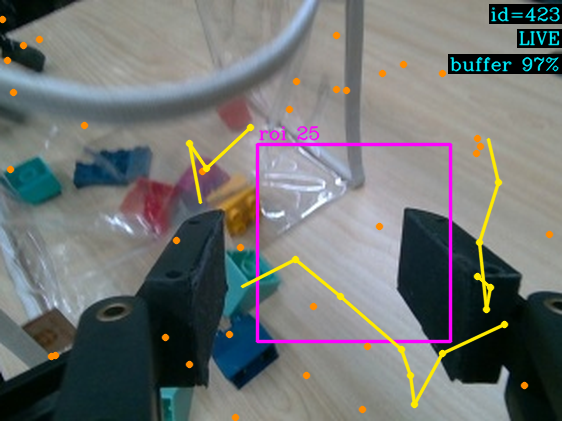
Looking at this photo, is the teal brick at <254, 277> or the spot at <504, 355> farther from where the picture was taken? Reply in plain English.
Probably the teal brick at <254, 277>.

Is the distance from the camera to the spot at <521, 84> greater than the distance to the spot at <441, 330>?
yes

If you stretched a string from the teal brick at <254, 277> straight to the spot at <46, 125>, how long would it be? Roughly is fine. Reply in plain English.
Estimated: 28 cm.

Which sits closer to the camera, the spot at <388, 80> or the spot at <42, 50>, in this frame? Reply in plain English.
The spot at <388, 80> is closer.

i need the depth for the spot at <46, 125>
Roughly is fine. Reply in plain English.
Maybe 38 cm.

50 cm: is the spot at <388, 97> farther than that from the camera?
no

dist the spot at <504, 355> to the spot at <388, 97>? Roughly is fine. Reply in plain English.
They're about 32 cm apart.

